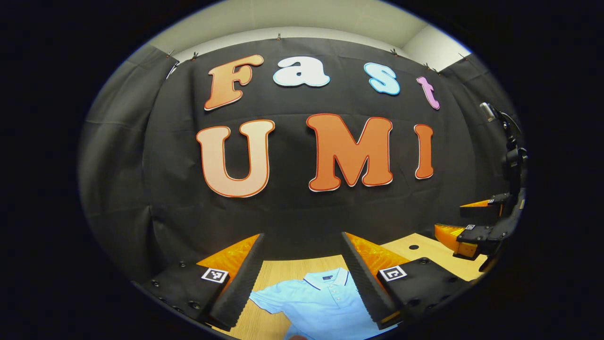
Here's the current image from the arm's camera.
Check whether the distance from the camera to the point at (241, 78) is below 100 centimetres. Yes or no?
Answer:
yes
